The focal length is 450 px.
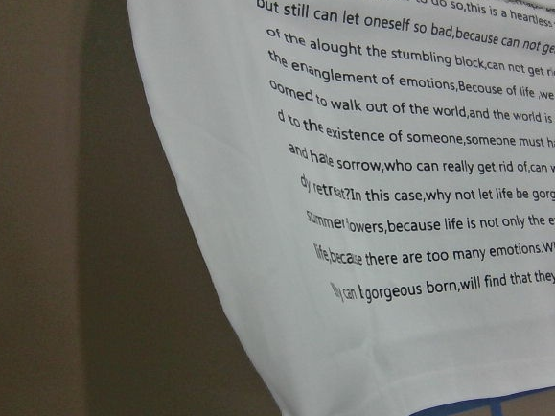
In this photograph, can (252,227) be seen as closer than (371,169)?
Yes

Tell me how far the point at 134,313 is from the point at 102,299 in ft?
0.06

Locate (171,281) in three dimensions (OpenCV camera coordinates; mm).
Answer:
(-63, 43, 262)

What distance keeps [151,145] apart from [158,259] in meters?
0.07

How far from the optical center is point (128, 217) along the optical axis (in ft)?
0.86

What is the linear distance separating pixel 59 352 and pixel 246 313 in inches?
4.58

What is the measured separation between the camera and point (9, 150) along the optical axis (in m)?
0.25

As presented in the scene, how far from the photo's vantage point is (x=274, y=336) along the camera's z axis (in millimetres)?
193

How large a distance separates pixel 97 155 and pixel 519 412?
0.33m

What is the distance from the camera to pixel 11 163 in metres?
0.25

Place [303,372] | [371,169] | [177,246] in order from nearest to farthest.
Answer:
[303,372] < [177,246] < [371,169]

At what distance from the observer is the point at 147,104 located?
28.0cm

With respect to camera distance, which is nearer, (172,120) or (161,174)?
(172,120)

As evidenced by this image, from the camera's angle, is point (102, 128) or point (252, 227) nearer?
point (252, 227)

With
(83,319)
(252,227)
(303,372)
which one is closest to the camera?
(303,372)

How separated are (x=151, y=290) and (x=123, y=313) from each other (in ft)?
0.07

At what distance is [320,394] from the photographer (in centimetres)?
20.1

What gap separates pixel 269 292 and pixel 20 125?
17.5 centimetres

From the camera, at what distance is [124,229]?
0.26m

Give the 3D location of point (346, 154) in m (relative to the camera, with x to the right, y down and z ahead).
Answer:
(0.044, -0.034, 0.288)

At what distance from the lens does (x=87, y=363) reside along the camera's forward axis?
0.792 ft

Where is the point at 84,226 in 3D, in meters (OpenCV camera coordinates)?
(-0.110, 0.011, 0.255)

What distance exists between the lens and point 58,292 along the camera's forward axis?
244 millimetres
